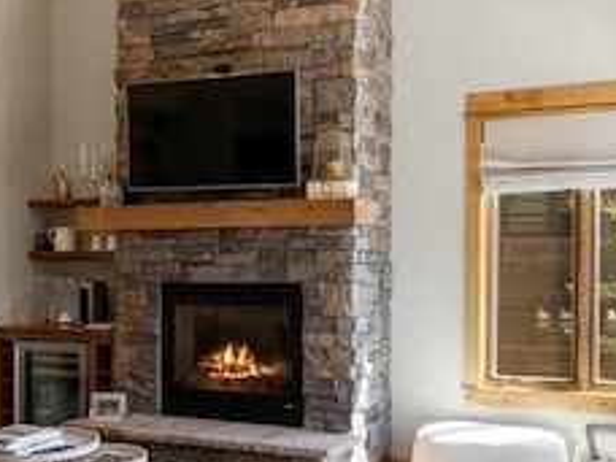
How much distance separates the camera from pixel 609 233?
15.0 ft

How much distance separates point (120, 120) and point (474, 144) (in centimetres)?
208

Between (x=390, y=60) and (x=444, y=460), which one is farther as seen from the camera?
(x=390, y=60)

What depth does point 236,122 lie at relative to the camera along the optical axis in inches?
180

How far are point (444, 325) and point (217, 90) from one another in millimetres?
1859

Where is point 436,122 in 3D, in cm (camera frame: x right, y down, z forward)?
(76, -62, 489)

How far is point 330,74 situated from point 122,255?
161 cm

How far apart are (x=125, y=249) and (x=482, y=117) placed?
221cm

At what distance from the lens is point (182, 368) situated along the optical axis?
4778 millimetres

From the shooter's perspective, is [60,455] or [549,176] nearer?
[60,455]

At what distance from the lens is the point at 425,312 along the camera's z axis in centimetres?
483

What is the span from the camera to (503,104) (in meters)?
4.71

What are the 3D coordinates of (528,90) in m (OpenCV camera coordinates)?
(1.24, -0.77, 4.67)

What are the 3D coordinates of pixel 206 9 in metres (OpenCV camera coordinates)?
(-0.57, -1.24, 4.84)

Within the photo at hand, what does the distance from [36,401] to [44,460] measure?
7.96ft

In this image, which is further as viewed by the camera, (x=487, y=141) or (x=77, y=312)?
(x=77, y=312)

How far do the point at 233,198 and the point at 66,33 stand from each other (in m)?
2.34

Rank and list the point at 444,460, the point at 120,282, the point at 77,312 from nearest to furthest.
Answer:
the point at 444,460, the point at 120,282, the point at 77,312

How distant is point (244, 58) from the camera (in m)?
4.71

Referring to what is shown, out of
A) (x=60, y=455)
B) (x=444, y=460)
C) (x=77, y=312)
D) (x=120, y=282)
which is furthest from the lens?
(x=77, y=312)

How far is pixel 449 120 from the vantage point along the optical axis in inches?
191

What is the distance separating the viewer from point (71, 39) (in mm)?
6166

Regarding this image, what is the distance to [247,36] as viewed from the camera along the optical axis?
4.71m
